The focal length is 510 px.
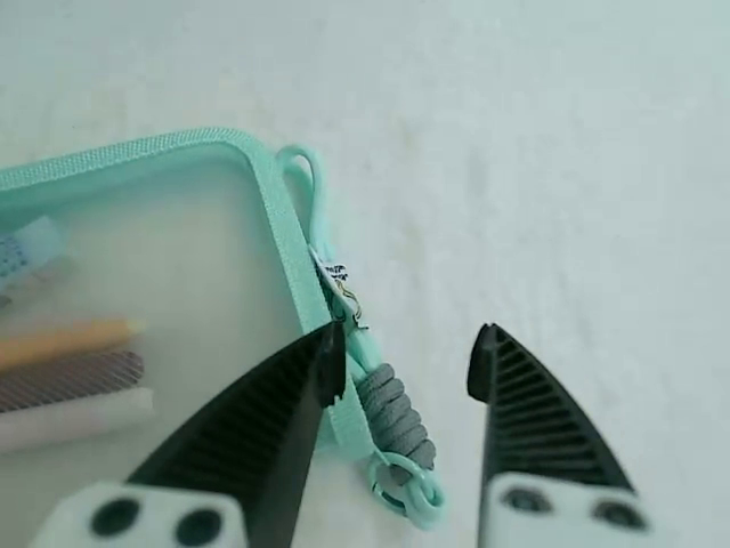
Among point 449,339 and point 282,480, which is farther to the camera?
point 449,339

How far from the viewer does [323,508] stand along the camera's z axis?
0.171m

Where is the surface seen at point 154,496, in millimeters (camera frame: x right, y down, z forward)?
(-33, 33, 76)

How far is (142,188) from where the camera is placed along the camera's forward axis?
0.673ft

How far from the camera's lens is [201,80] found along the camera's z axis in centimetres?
22.1

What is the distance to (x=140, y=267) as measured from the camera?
0.192m

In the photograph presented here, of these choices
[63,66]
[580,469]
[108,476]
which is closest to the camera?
[580,469]

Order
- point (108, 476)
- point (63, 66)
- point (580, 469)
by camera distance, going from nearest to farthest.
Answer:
1. point (580, 469)
2. point (108, 476)
3. point (63, 66)

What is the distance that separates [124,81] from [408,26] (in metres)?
0.131

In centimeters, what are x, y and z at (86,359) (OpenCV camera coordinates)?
(-10.0, 2.9, 17.8)

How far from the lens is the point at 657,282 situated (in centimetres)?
21.9

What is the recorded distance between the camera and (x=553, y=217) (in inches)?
8.85

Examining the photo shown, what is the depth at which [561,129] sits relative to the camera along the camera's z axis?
243 mm

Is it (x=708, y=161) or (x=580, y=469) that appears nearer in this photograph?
(x=580, y=469)

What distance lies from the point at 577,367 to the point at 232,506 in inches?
6.36

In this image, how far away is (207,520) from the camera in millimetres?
72

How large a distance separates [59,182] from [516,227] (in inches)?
7.09

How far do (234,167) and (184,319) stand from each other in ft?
0.219

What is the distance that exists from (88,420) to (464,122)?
0.626ft

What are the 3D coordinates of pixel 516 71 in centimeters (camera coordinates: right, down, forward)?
(6.8, -9.9, 25.1)

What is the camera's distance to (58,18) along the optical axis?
226 millimetres

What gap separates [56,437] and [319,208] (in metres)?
0.120

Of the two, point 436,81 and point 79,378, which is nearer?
point 79,378
